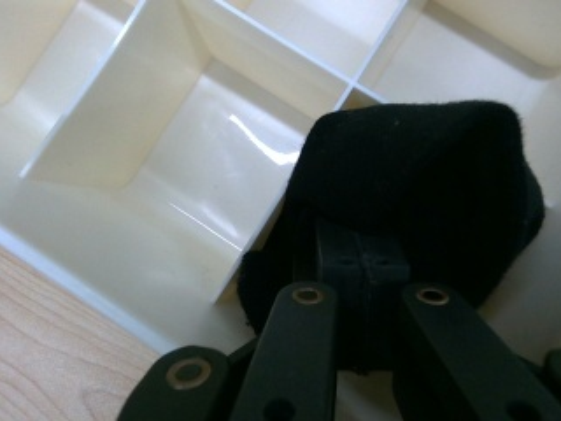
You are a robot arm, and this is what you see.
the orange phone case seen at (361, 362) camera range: Not visible
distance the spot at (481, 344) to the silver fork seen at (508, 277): Not visible
